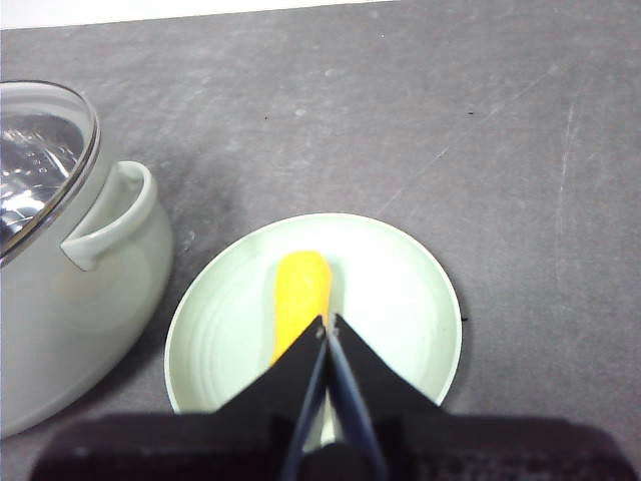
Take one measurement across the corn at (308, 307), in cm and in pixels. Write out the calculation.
Physical size ≈ 3.7 cm
Opposite edges: (273, 306), (328, 308)
Size in the image = √((328 − 273)² + (308 − 306)²) = 55 px
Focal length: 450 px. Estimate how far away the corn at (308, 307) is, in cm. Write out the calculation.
Depth = focal length × physical size ÷ size in the image = 450 × 3.7 ÷ 55 = 30.3 cm
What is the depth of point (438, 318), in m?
0.310
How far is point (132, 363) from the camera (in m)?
0.339
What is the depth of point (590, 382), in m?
0.278
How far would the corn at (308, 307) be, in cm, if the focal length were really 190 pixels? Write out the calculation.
Depth = focal length × physical size ÷ size in the image = 190 × 3.7 ÷ 55 = 12.8 cm
